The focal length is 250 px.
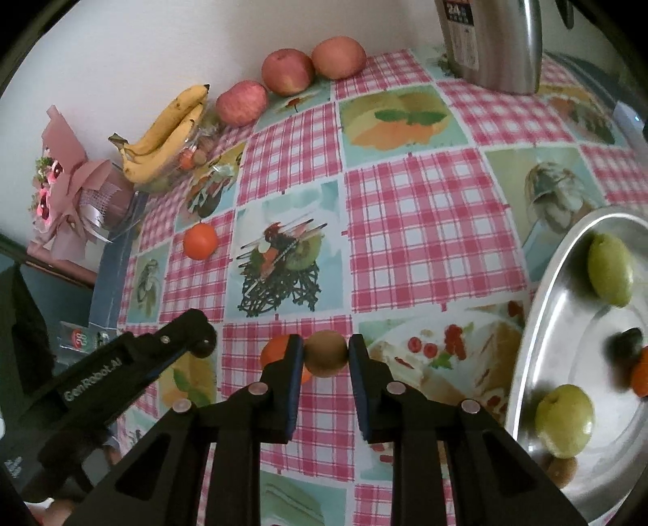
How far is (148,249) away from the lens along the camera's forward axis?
318mm

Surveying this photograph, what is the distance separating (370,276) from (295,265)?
0.199ft

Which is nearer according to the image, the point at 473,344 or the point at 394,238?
the point at 473,344

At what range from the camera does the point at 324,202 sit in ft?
0.65

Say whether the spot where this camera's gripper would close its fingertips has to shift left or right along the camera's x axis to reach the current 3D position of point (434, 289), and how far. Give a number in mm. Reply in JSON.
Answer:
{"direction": "right", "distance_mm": 68}

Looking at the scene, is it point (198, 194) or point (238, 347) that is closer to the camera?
point (238, 347)

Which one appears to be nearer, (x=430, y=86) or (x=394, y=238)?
(x=394, y=238)

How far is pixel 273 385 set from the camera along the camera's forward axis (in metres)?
0.08

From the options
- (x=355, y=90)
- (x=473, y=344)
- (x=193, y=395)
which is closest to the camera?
(x=473, y=344)

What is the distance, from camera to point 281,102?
289mm

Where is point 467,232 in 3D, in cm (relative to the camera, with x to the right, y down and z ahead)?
(9.6, -3.1, 14.4)

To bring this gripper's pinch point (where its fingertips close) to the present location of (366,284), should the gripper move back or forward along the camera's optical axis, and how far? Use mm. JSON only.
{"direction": "forward", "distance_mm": 35}

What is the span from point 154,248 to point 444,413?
0.39 m

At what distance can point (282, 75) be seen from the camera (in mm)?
245

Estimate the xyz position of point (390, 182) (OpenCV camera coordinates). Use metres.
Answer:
(0.052, -0.074, 0.178)

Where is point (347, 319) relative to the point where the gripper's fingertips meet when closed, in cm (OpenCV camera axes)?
(1.5, -0.9, 3.4)

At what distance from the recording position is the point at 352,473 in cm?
12.8

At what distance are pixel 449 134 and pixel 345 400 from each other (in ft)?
0.73

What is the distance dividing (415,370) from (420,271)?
63 mm

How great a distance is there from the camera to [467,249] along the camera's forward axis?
0.14m

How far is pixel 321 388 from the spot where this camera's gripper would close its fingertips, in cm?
4.6

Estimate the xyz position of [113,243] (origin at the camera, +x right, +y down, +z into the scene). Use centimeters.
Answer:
(-50.5, -8.4, 43.7)

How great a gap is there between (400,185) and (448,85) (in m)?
0.16

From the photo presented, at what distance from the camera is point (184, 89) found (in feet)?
0.92

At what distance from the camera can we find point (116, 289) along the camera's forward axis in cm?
35.1

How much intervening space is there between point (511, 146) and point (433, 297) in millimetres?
150

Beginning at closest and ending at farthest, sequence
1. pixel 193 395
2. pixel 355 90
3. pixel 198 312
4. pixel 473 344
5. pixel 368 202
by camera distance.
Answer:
1. pixel 473 344
2. pixel 198 312
3. pixel 368 202
4. pixel 193 395
5. pixel 355 90
